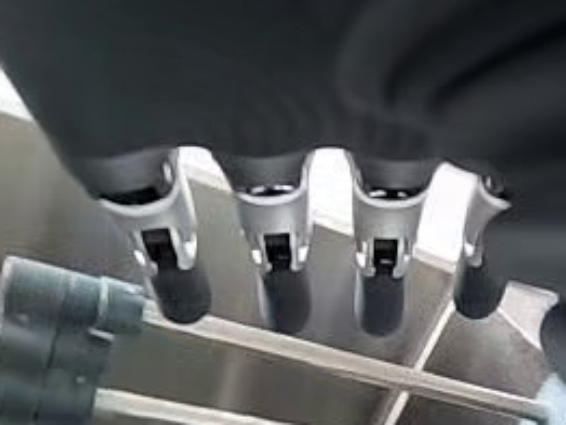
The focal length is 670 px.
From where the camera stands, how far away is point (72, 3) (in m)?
0.074

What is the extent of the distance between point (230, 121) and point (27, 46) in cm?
2.2

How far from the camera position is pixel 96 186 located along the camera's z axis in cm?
12.1

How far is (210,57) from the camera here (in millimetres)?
78

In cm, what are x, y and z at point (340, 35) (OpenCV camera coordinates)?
(0.6, -1.6, 6.8)

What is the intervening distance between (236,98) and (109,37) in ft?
0.045

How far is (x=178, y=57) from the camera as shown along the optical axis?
0.259ft

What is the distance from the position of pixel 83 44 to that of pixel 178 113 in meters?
0.013

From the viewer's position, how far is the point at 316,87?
0.078m

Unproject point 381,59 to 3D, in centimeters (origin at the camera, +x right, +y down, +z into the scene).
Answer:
(0.9, -1.4, 6.7)

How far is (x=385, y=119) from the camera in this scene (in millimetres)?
82

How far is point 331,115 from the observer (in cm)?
8.5

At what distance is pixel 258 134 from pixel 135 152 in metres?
0.019

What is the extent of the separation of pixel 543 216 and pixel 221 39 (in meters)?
0.036

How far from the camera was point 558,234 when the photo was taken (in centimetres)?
6.1

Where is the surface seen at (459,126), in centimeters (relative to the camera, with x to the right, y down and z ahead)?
(1.7, -0.8, 6.7)

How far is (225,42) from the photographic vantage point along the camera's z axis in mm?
75
